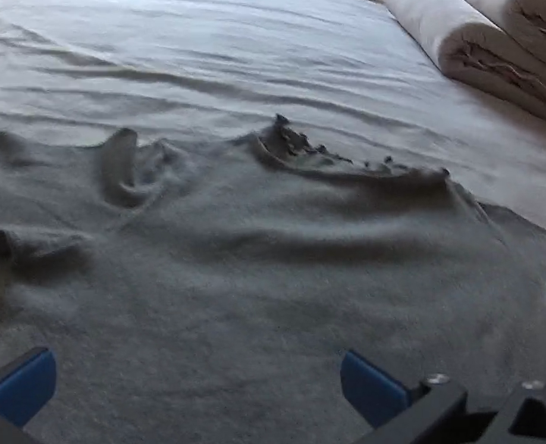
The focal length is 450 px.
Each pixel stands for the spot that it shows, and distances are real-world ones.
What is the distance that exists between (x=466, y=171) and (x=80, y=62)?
43.4 cm

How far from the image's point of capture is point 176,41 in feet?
1.86

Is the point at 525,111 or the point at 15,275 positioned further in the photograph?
the point at 525,111

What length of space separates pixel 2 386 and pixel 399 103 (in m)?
0.54

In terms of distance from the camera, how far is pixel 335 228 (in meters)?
0.29

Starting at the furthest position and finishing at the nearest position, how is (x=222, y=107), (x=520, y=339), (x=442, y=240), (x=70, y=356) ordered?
1. (x=222, y=107)
2. (x=442, y=240)
3. (x=520, y=339)
4. (x=70, y=356)

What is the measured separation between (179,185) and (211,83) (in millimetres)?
212

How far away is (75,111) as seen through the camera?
14.19 inches

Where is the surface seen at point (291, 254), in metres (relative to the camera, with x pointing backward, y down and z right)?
(-0.261, 0.019, 0.011)

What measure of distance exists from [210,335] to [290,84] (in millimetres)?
371

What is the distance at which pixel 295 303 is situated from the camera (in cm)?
23.2

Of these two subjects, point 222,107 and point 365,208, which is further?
point 222,107

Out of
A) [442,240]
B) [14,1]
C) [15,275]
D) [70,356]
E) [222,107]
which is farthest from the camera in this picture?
[14,1]

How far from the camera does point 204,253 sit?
246mm

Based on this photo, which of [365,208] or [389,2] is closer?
[365,208]

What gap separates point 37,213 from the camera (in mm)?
243

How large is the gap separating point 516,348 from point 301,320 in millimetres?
143

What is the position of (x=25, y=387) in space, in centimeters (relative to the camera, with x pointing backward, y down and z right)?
(-9.6, 4.3, -6.2)

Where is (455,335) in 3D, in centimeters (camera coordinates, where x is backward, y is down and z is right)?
(-23.9, 6.4, 10.9)

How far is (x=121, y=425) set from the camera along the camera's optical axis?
0.16 m

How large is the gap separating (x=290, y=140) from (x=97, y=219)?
0.587ft

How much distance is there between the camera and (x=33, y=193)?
25.5 cm

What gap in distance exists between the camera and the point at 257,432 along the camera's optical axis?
169 mm
